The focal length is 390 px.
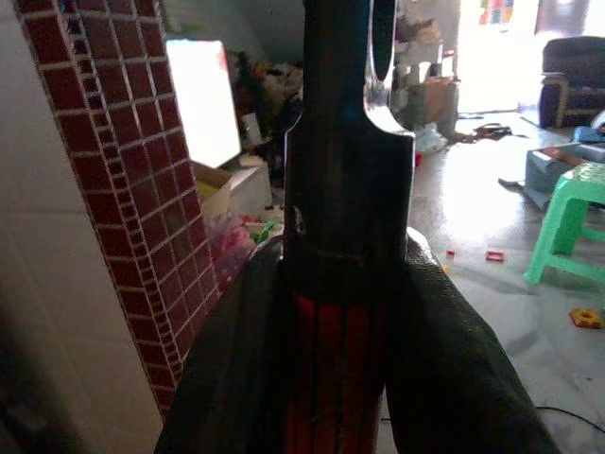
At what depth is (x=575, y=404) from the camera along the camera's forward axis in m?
0.961

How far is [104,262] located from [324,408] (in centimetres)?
53.4

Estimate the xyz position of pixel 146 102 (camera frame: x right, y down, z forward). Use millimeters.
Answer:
(-208, -161, 507)

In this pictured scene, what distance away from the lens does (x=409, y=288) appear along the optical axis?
72 millimetres

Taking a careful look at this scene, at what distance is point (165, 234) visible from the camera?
1.818 ft

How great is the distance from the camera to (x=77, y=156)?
45.1cm

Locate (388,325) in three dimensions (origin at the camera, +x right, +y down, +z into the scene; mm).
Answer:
(16, 19, 74)

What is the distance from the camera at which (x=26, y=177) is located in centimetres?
50.8

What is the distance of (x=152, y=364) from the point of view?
59.6 cm

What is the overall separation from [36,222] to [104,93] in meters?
0.239

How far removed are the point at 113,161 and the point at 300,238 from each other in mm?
452

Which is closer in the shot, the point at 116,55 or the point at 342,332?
the point at 342,332

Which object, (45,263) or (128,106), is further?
(45,263)

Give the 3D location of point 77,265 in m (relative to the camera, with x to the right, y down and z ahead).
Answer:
(-0.328, 0.058, 0.556)

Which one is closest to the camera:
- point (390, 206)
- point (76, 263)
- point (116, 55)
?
point (390, 206)

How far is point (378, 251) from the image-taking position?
0.067 meters

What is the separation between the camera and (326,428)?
0.082m

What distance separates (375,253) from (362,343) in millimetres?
19

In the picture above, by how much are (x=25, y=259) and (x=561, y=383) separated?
124.4 cm

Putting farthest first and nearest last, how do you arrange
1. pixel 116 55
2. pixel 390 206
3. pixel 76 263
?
1. pixel 76 263
2. pixel 116 55
3. pixel 390 206

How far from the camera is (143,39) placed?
0.495m

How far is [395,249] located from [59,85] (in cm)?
47.1

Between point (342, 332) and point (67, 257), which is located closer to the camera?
point (342, 332)
